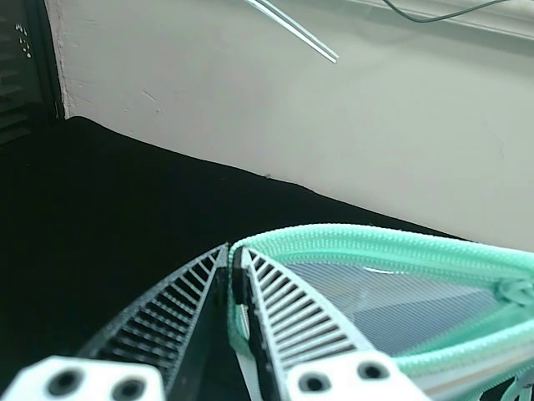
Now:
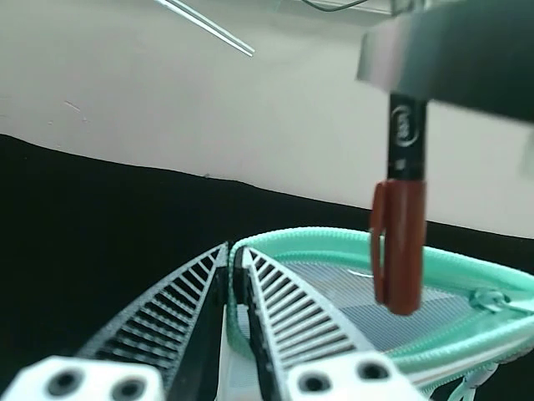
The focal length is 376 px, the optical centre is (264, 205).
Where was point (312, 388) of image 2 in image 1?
on the gripper
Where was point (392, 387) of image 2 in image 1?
on the gripper
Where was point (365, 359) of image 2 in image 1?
on the gripper
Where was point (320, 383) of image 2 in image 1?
on the gripper
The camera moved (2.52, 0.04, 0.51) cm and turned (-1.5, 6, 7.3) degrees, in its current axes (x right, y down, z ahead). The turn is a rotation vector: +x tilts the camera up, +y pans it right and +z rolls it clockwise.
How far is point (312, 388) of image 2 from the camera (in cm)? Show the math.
Match in image 1: it moves with the camera, so can't triangulate
Depth ≈ 7.3 cm
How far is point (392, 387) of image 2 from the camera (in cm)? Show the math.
Match in image 1: it moves with the camera, so can't triangulate
Depth ≈ 7.0 cm
